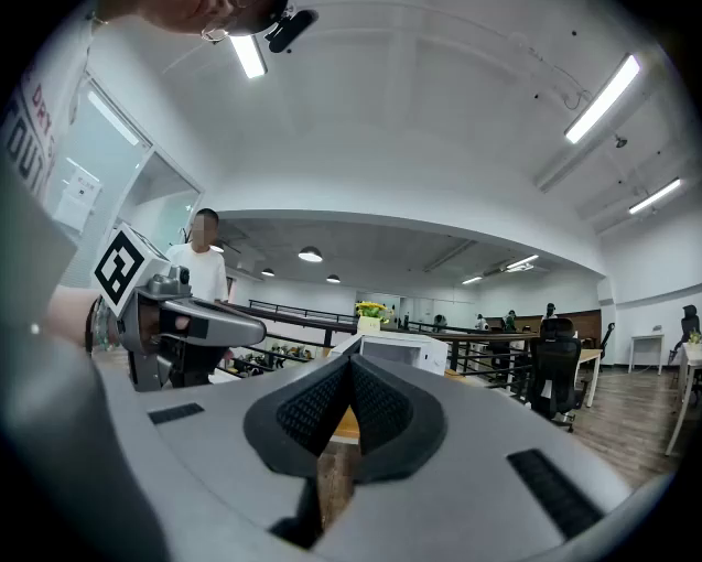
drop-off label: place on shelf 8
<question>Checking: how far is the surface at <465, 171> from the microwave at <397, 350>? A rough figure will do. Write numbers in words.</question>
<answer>two hundred forty centimetres</answer>
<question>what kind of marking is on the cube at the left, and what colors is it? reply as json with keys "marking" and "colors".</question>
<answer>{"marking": "square fiducial marker", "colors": ["black", "white"]}</answer>
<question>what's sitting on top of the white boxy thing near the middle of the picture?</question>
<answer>it's a small pot with yellow flowers in it.</answer>
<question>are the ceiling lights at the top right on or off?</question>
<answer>the ceiling lights at the top right are on.</answer>
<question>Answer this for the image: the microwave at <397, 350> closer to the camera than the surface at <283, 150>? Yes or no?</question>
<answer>yes</answer>
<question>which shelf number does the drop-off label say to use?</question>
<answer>the label says shelf 8.</answer>
